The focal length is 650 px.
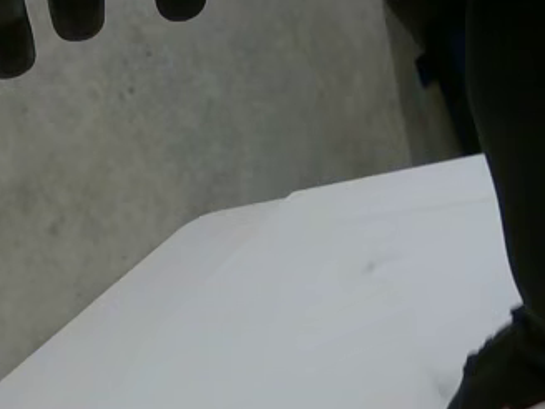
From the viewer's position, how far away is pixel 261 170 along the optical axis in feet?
3.843

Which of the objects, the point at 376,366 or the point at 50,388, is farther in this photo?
the point at 50,388

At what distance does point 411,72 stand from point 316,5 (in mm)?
478

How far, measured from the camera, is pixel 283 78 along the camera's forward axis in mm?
1272

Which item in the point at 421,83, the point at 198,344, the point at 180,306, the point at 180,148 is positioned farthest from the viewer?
the point at 421,83

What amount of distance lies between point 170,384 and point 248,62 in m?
0.771

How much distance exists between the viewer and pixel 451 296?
19.57 inches

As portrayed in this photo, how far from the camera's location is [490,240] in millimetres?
559

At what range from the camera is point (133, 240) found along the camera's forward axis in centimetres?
89.2

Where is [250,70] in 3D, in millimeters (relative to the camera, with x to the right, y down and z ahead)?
(-43, -236, 1185)

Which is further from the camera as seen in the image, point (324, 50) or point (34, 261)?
point (324, 50)

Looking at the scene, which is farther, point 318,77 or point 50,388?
point 318,77

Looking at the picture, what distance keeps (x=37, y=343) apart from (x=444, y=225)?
470mm

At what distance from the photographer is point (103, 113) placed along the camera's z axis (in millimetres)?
881

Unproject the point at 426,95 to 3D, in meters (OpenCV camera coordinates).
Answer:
(0.417, -0.296, 1.882)

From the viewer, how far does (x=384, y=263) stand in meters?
0.588

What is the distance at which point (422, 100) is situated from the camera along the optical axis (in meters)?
1.855

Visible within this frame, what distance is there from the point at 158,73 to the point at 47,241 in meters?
0.335

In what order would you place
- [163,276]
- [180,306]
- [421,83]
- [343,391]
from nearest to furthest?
1. [343,391]
2. [180,306]
3. [163,276]
4. [421,83]

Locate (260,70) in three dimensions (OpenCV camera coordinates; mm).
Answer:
(-25, -240, 1210)

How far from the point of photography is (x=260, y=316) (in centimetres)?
58.4

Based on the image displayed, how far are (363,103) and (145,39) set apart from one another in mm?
696

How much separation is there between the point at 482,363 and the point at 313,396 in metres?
0.173
